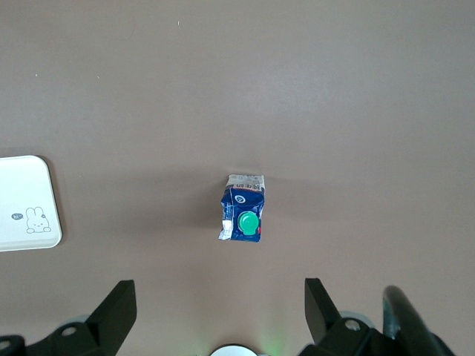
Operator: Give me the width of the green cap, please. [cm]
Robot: Approx. 3.1 cm.
